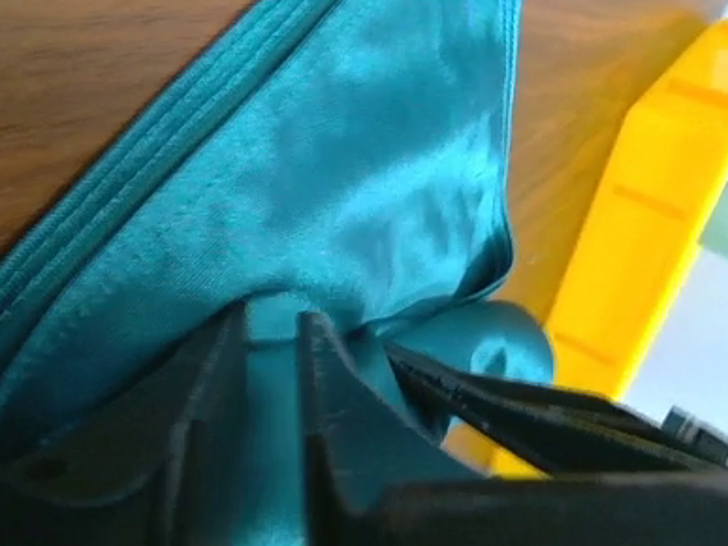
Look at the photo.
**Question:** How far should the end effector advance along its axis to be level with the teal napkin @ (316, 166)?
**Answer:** 23 millimeters

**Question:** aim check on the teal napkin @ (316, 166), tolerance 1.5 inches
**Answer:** yes

